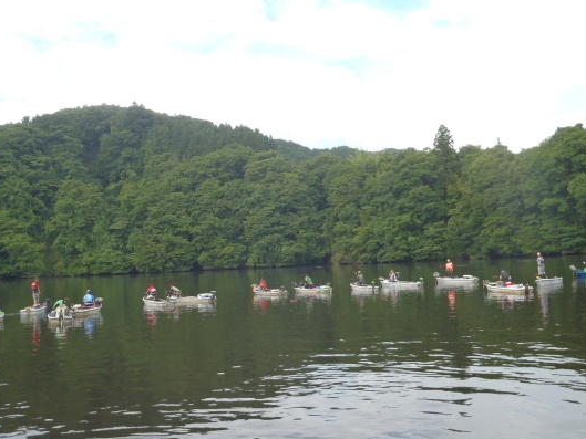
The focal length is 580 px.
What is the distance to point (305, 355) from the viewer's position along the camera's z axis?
2266 centimetres

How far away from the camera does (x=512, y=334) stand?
81.5 ft

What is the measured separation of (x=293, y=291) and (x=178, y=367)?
112 ft

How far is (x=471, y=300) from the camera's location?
126ft

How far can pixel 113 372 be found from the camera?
68.1 feet

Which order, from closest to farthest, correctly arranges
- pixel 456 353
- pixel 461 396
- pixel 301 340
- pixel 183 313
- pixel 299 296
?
pixel 461 396
pixel 456 353
pixel 301 340
pixel 183 313
pixel 299 296

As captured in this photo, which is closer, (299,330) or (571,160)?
(299,330)

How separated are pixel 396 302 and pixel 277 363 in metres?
20.3

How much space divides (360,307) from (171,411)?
78.2 ft

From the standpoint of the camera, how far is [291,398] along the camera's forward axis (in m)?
16.5

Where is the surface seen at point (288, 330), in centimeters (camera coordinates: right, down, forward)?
(-24, 561, 2965)

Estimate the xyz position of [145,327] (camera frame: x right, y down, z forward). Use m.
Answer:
(-8.38, 6.18, 32.95)

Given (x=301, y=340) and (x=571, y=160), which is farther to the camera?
(x=571, y=160)

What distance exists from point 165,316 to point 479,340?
71.1ft

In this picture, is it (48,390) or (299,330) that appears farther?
(299,330)

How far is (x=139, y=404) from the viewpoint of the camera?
16355mm

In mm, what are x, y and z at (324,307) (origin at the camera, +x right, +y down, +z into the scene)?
(2061, 5933, 39237)

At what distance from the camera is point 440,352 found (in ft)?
72.3

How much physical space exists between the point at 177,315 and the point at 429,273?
3705 cm

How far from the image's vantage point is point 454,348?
22501 mm

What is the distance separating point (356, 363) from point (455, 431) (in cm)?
776

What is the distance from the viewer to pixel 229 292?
187 ft

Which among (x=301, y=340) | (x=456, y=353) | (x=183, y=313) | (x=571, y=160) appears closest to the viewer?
(x=456, y=353)
